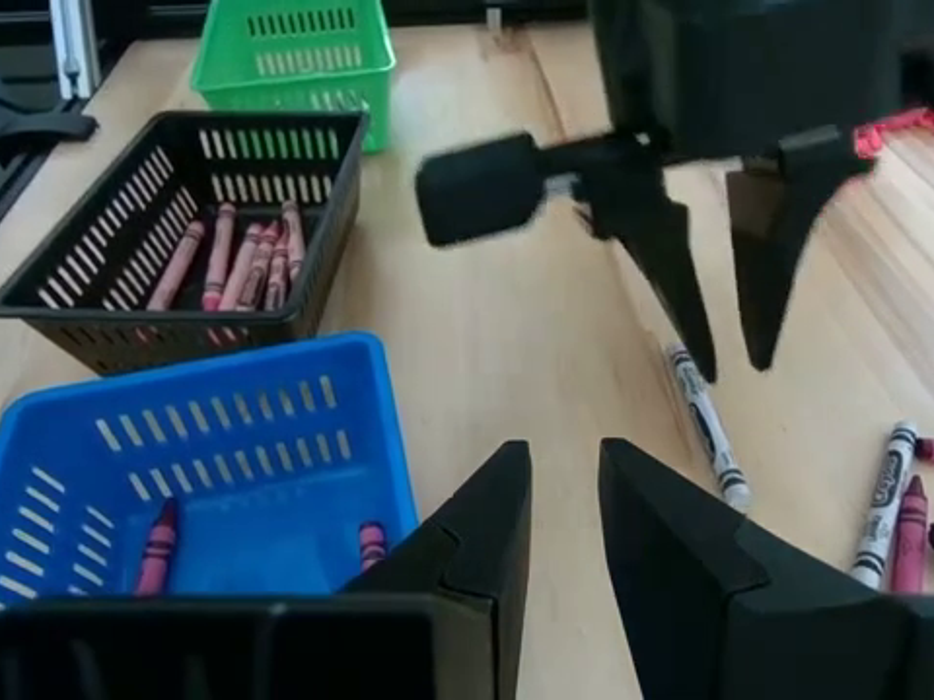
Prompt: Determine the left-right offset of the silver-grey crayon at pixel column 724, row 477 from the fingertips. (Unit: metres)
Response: 0.067 to the right

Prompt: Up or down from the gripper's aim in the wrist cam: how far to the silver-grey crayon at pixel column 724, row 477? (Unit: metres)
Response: 0.067 down

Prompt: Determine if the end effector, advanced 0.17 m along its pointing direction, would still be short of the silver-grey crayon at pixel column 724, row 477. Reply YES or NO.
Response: NO

